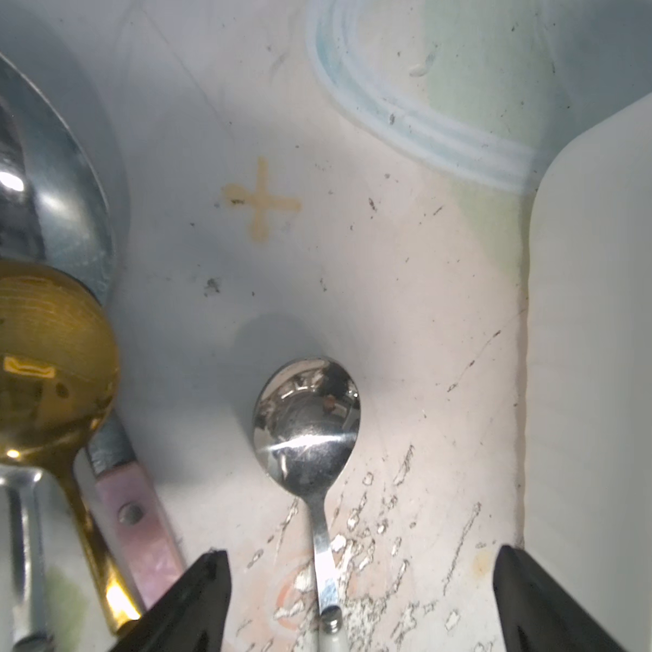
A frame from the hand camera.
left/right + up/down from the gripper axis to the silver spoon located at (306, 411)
1.7 cm left / 2.3 cm up
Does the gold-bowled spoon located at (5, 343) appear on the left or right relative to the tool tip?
left
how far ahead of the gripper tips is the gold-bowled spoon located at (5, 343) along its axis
1.2 cm
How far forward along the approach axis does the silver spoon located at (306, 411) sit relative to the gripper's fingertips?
2.3 cm
